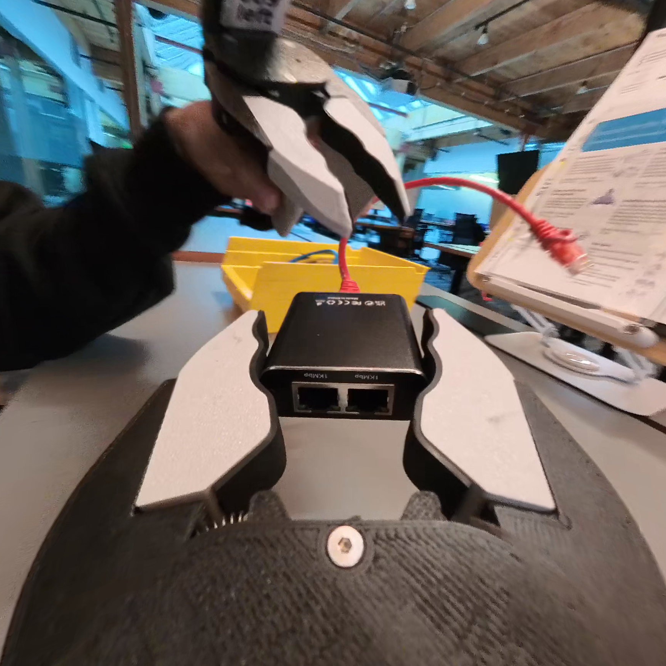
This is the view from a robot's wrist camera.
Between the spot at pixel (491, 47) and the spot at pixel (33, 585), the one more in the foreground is the spot at pixel (33, 585).
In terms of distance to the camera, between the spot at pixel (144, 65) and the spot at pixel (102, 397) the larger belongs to the spot at pixel (144, 65).
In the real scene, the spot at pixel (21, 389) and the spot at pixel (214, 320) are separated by 8.5 in, point to point.
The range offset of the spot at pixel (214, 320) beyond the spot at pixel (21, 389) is 7.3 in.
